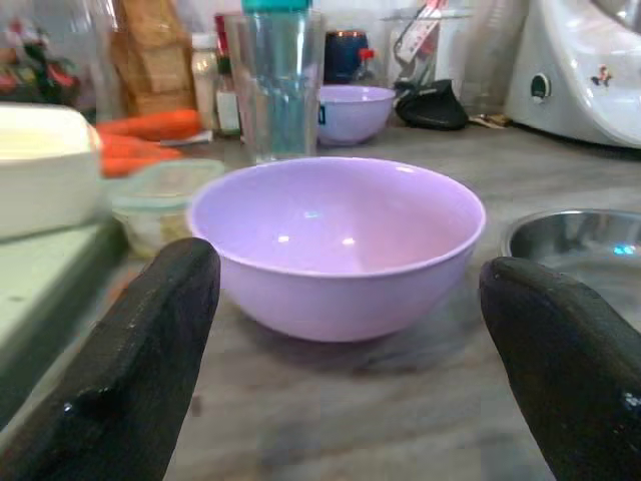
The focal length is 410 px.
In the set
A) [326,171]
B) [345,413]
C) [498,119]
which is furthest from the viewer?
[498,119]

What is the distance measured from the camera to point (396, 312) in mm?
152

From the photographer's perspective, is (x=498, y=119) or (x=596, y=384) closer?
(x=596, y=384)

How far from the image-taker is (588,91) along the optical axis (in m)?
0.461

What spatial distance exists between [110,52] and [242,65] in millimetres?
327

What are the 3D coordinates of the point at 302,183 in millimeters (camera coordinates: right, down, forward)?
(-14, -34, 252)

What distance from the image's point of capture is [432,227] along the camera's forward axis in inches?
8.79

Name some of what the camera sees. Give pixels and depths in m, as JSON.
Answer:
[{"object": "lilac bowl", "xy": [336, 235], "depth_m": 0.251}]

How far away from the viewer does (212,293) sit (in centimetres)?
9.6

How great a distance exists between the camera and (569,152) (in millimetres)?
489

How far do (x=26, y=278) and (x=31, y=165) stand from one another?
67mm

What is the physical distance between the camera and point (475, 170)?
17.06 inches

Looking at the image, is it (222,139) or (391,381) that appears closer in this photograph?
(391,381)

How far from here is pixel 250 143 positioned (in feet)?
1.204

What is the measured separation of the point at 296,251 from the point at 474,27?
1.932 feet

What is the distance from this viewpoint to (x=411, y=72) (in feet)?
2.063

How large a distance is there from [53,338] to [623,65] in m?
0.589

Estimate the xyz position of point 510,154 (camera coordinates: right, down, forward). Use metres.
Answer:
(0.219, -0.101, 0.486)
